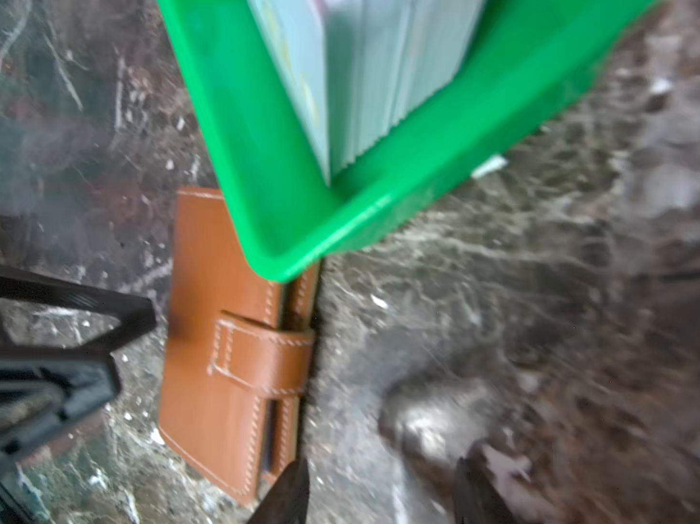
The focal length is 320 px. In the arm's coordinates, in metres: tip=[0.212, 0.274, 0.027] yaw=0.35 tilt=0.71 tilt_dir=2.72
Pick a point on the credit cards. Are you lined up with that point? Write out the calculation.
Credit cards: at (370, 69)
Spot straight below the gripper: (399, 456)
Error right in the image ~ 0.010 m (as if seen from straight overhead; perspective puts the point's pixel left of the landing spot)
Error up in the image ~ 0.100 m
Image right, in the arm's axes = (cos(yaw), sin(yaw)) = (cos(0.35), sin(0.35)) = (0.939, 0.343)
Image up, in the arm's axes = (-sin(yaw), cos(yaw)) = (-0.343, 0.939)
Move = error right * image right + error up * image up = 0.010 * (0.939, 0.343) + 0.100 * (-0.343, 0.939) = (-0.025, 0.097) m
Target = tip + move = (0.212, 0.274) + (-0.025, 0.097) = (0.187, 0.371) m
Length of the move = sqrt((-0.025)**2 + 0.097**2) = 0.100 m
Lined up (within 0.02 m)? 0.100 >= 0.02, so no
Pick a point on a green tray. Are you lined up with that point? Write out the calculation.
Green tray: at (246, 145)
Spot straight below the gripper: (399, 456)
Error right in the image ~ -0.027 m
Error up in the image ~ 0.090 m
Image right, in the arm's axes = (cos(yaw), sin(yaw)) = (cos(0.35), sin(0.35)) = (0.939, 0.343)
Image up, in the arm's axes = (-sin(yaw), cos(yaw)) = (-0.343, 0.939)
Move = error right * image right + error up * image up = -0.027 * (0.939, 0.343) + 0.090 * (-0.343, 0.939) = (-0.056, 0.075) m
Target = tip + move = (0.212, 0.274) + (-0.056, 0.075) = (0.156, 0.349) m
Length of the move = sqrt((-0.056)**2 + 0.075**2) = 0.094 m
Lined up (within 0.02 m)? 0.094 >= 0.02, so no
